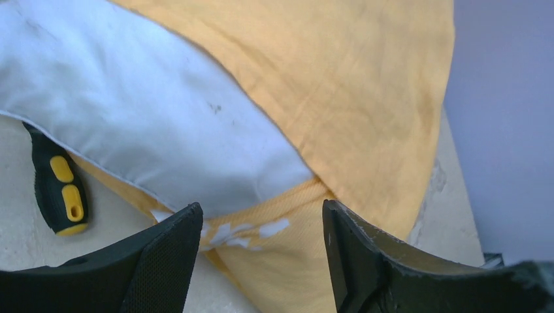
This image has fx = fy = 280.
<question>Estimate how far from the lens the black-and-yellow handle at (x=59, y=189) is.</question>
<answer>21.3 centimeters</answer>
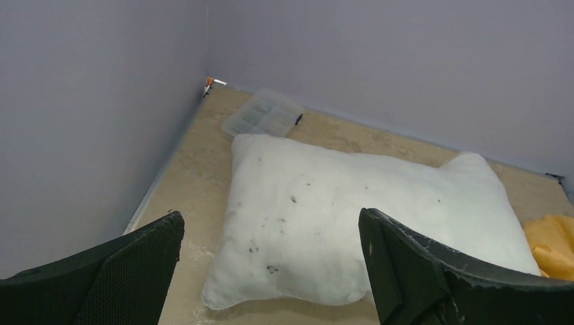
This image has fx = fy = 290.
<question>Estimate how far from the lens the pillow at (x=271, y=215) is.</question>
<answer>44.9 centimeters</answer>
